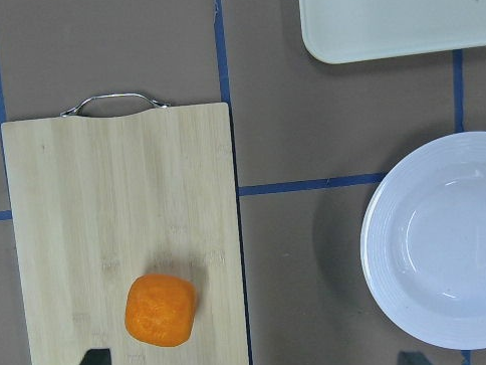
10 cm of clearance, enough for the orange @ 161,310?
Yes
Report the depth value at the orange @ 161,310. Report lengths in centimeters. Digits only.
46.4
